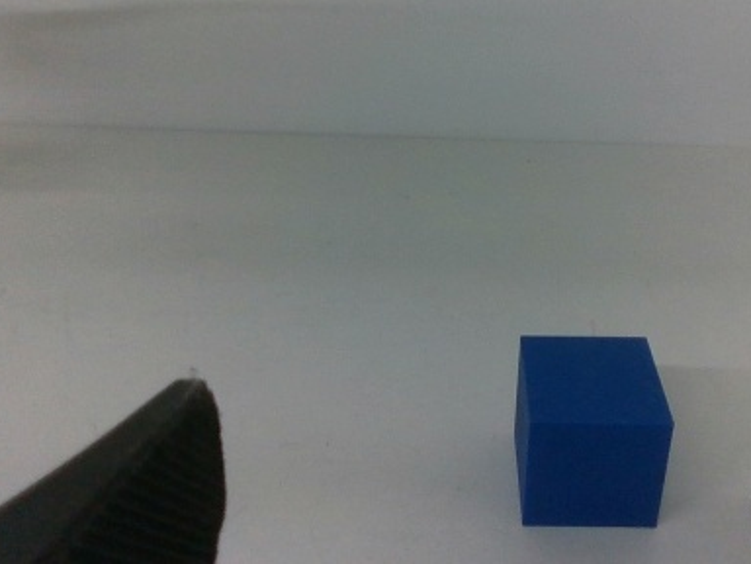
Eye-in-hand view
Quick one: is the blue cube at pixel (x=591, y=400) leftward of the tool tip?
no
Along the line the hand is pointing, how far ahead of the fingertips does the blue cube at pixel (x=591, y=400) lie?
about 17 cm
